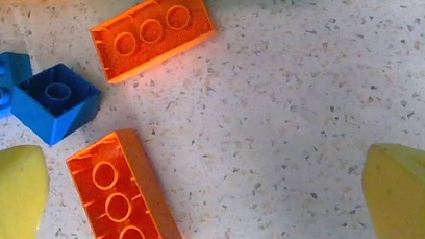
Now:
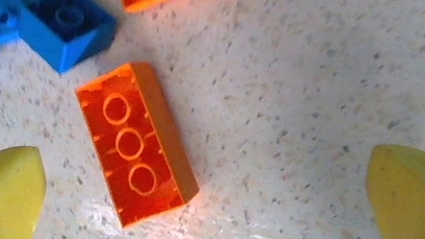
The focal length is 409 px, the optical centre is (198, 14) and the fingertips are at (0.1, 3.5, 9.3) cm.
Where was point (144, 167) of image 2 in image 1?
[133, 228]
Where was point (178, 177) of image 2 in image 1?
[165, 236]
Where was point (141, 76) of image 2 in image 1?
[126, 142]
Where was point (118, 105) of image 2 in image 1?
[106, 171]
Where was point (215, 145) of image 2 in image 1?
[197, 202]
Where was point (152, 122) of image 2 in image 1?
[138, 185]
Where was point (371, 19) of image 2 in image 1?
[324, 76]
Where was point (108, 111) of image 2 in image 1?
[97, 177]
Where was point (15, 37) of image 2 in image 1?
[6, 113]
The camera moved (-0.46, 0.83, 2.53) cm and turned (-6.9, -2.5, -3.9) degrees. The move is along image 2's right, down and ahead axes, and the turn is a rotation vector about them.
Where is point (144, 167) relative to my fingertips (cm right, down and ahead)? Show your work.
Match in image 1: (133, 228)
Lens distortion: small
With the camera's turn undone = (133, 228) rotated by (6.9, 2.5, 3.9) degrees = (142, 164)
Parallax in y = 164 − 167 = -3 px, too small to triangulate
Depth by eye ≈ 17.5 cm
Right of the camera = (x − centre x) × depth / focal length = (144 − 198) × 17.5 / 409 = -2.3 cm
Down from the camera = (y − centre y) × depth / focal length = (167 − 14) × 17.5 / 409 = 6.5 cm
Offset = (right, down, depth) − fingertips = (-2.3, 6.5, 17.5) − (0.1, 3.5, 9.3) = (-2.4, 3.0, 8.2) cm
If I closed now, would that point be between the fingertips? no
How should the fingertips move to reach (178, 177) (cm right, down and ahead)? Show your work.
Match in image 1: (165, 236)
Lens distortion: small
With the camera's turn undone = (165, 236) rotated by (6.9, 2.5, 3.9) degrees = (172, 173)
Parallax in x = 172 − 178 = -6 px, too small to triangulate
Depth by eye ≈ 17.0 cm
Right of the camera = (x − centre x) × depth / focal length = (178 − 198) × 17.0 / 409 = -0.8 cm
Down from the camera = (y − centre y) × depth / focal length = (177 − 14) × 17.0 / 409 = 6.8 cm
Offset = (right, down, depth) − fingertips = (-0.8, 6.8, 17.0) − (0.1, 3.5, 9.3) = (-0.9, 3.3, 7.7) cm
If I closed now, would that point be between the fingertips? no
